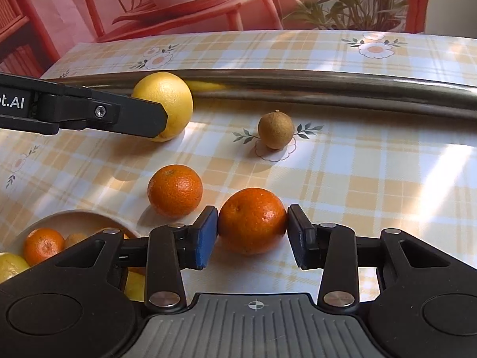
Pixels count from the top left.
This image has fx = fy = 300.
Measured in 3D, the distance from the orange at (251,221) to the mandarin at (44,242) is sixteen centimetres.
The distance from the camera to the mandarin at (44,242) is sixteen centimetres.
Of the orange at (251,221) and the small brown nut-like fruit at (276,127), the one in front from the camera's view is the orange.
